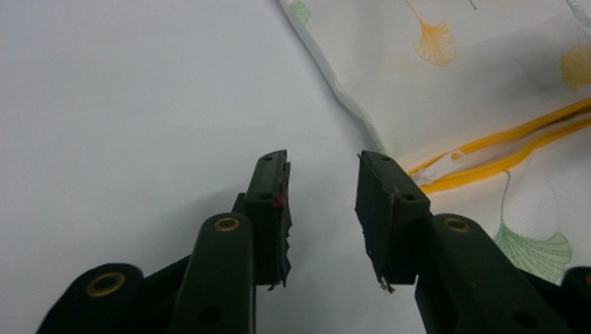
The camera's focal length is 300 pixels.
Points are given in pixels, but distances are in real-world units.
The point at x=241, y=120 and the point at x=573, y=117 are 21.7 cm apart.
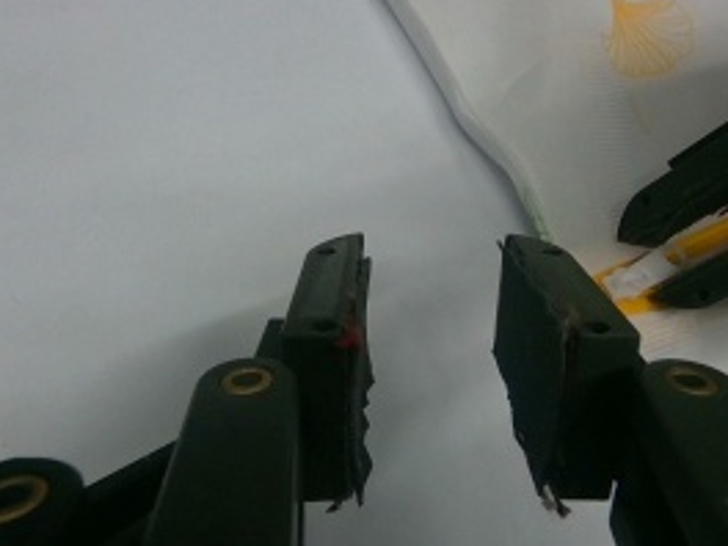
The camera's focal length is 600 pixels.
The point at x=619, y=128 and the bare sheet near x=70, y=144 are 16.0 cm apart.
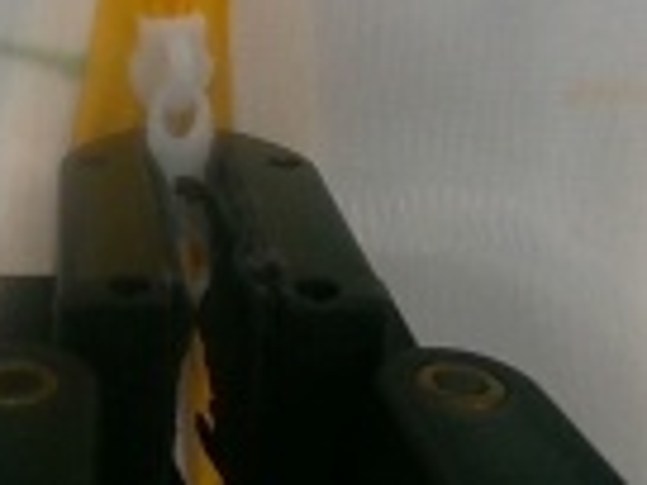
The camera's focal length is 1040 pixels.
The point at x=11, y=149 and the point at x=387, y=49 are 4.8 cm apart.
